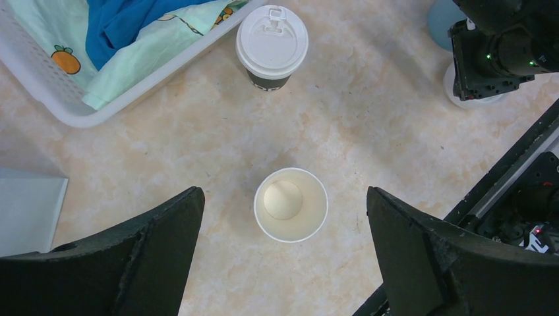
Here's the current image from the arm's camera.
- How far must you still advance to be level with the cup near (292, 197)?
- about 160 mm
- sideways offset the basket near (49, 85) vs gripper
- 278 mm to the left
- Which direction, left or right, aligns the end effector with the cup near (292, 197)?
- right
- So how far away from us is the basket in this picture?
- about 333 mm
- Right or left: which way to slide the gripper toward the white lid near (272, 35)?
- left
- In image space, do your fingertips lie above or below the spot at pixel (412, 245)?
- above
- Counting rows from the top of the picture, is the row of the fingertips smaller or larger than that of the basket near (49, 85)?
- larger
